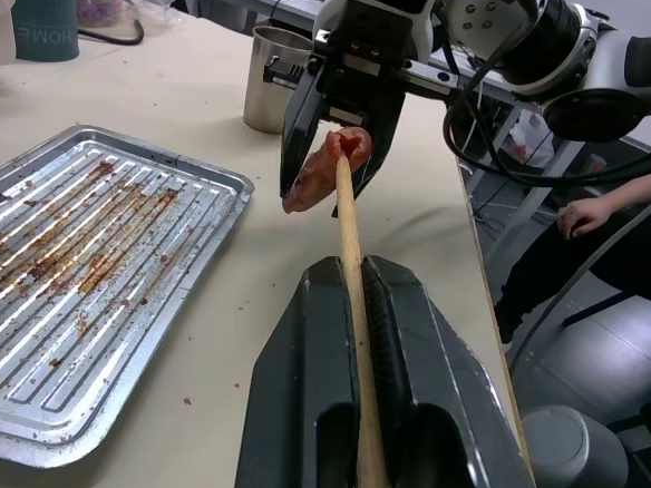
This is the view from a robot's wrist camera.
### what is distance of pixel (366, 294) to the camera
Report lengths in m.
Estimated at 0.085 m.

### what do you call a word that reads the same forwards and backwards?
a palindrome

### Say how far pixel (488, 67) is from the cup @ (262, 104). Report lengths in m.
Approximately 0.224 m.

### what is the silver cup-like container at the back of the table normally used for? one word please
holding

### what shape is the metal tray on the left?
it's a rectangle with rounded corners.

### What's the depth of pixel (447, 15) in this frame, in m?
Close to 0.277 m.

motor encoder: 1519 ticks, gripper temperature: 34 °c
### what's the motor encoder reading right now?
the motor encoder reads 1519 ticks.

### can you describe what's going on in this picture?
two robot grippers are working over a pale tabletop, one holding a wooden stick and the other holding a reddish, meat-like piece at the stick's tip. a metal tray with brown stains sits on the left, and a metal cup stands further back. part of a seated person can be seen on the right.

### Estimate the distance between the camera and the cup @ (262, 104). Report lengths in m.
The camera is 0.419 m from the cup @ (262, 104).

